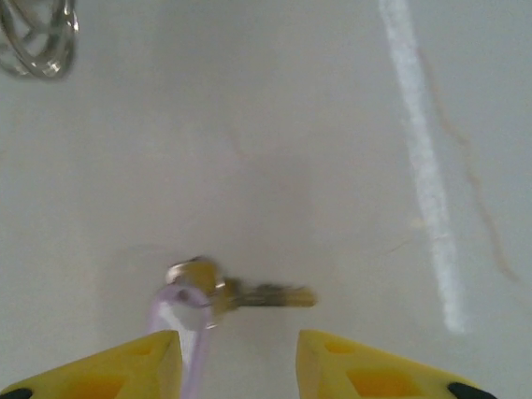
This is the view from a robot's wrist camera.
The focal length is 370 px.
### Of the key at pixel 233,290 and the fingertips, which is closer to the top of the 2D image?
The key at pixel 233,290 is nearer the top of the 2D image than the fingertips.

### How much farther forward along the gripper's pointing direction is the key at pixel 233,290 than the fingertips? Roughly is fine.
Estimated 4 cm.

